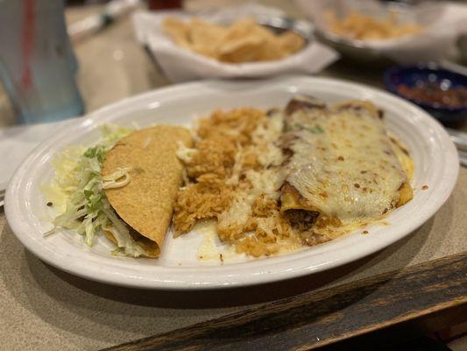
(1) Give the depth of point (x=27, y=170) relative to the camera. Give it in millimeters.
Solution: Around 419 millimetres
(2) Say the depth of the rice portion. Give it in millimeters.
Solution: Around 448 millimetres
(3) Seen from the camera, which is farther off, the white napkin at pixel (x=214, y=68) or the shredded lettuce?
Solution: The white napkin
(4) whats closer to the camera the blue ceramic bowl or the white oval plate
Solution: The white oval plate
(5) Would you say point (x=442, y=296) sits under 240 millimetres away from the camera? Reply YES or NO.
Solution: NO
